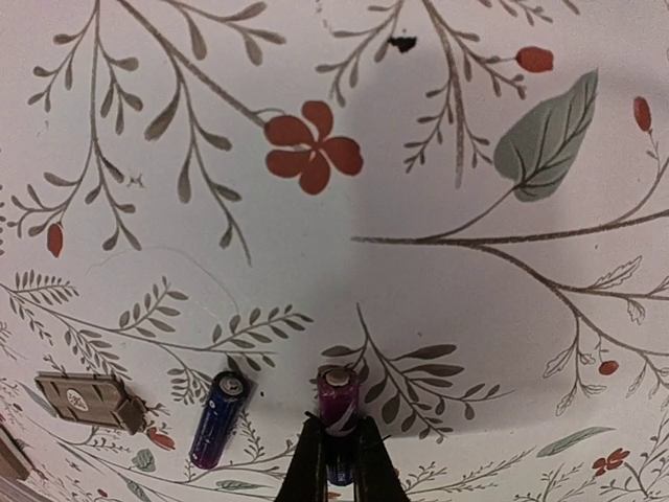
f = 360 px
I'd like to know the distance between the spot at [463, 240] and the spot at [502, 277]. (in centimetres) 1.4
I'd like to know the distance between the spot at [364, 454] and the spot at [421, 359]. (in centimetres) 2.7
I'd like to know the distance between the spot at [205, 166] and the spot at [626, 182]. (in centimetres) 9.5
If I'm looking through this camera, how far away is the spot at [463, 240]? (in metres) 0.072
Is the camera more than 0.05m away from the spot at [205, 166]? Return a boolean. True
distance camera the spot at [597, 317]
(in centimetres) 7.6
